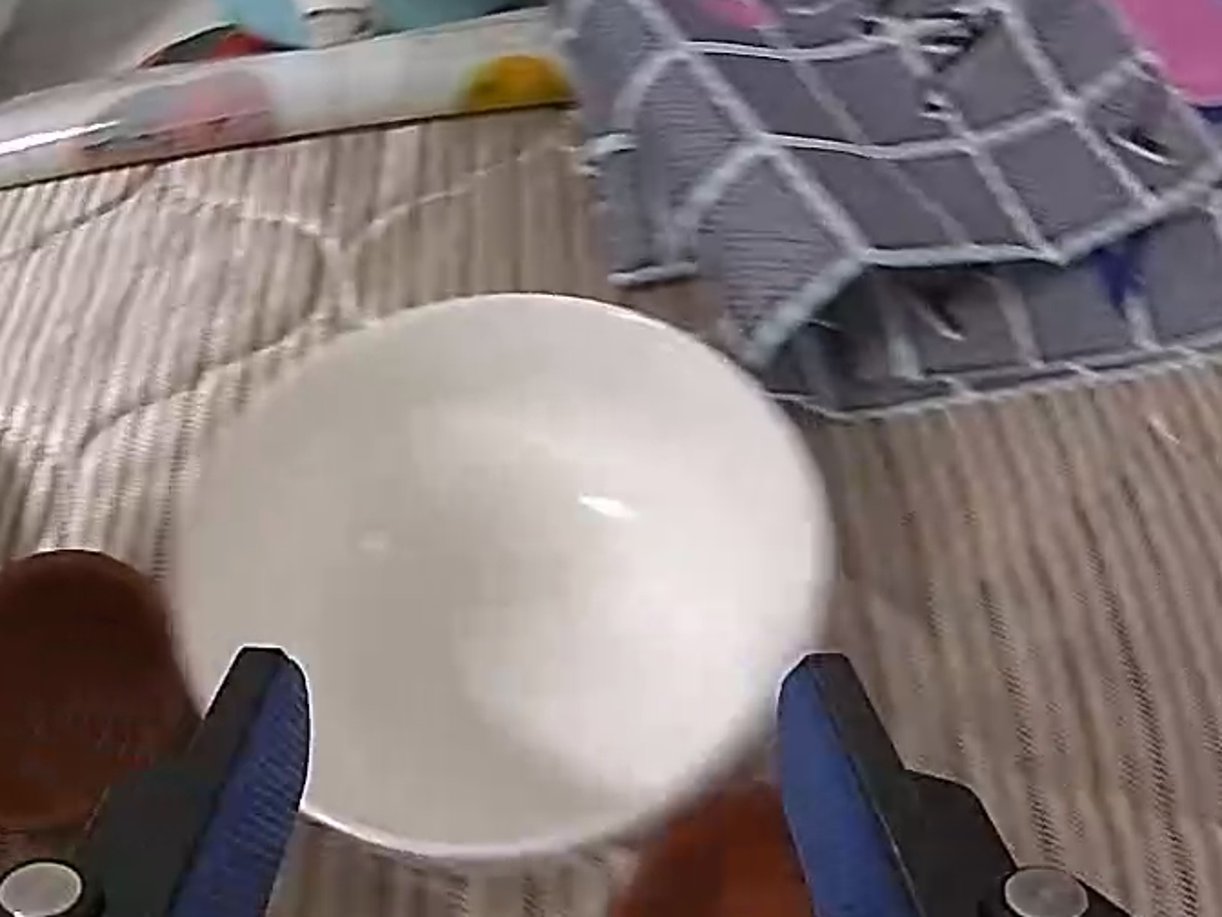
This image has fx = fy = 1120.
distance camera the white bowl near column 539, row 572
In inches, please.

9.5 in

